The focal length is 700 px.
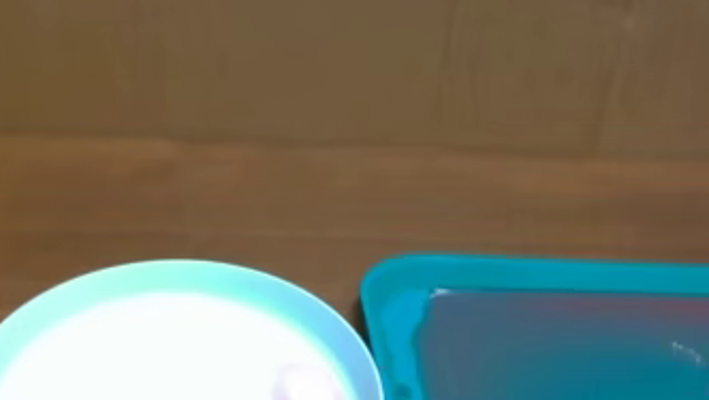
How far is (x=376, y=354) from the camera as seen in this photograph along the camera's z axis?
14.06 inches

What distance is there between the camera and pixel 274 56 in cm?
59.5

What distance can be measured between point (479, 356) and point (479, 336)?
16 millimetres

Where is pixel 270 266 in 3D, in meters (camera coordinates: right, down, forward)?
(-0.055, 0.042, 0.441)

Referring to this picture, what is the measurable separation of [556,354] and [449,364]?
6.2cm

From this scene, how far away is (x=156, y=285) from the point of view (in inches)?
14.33

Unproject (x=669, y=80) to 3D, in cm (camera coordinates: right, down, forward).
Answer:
(26.7, -10.2, 65.6)

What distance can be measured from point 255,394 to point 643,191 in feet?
1.315

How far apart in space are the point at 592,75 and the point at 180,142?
361 millimetres

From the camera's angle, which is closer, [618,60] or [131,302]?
[131,302]

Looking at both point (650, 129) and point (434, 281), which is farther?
point (650, 129)

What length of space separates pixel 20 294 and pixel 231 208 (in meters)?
0.167

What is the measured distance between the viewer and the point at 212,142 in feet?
1.982

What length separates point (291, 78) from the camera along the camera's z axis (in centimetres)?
60.5

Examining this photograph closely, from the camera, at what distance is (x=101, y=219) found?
1.533 ft

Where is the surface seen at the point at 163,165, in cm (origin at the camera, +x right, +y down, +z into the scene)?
(-15.6, -2.8, 55.1)

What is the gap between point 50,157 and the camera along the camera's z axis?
1.788ft

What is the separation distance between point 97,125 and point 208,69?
0.113 metres

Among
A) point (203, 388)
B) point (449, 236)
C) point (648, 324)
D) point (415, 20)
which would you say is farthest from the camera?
point (415, 20)

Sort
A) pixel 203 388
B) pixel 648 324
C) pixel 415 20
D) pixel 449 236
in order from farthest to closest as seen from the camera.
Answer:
1. pixel 415 20
2. pixel 449 236
3. pixel 648 324
4. pixel 203 388

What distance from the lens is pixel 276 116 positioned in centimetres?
61.9

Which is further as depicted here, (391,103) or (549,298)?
(391,103)

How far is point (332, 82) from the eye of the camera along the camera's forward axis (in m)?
0.612
